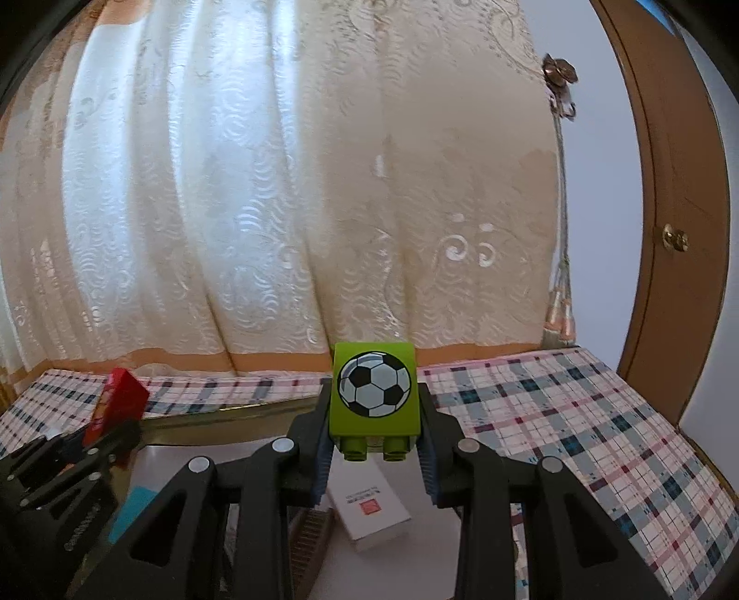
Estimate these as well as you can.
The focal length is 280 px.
breadth of the green block at <375, 411> (cm): 3.1
Euclidean the green block at <375, 411>–the white box at <373, 515> (cm): 11.1
the green block at <375, 411> vs the white box at <373, 515> nearer: green block
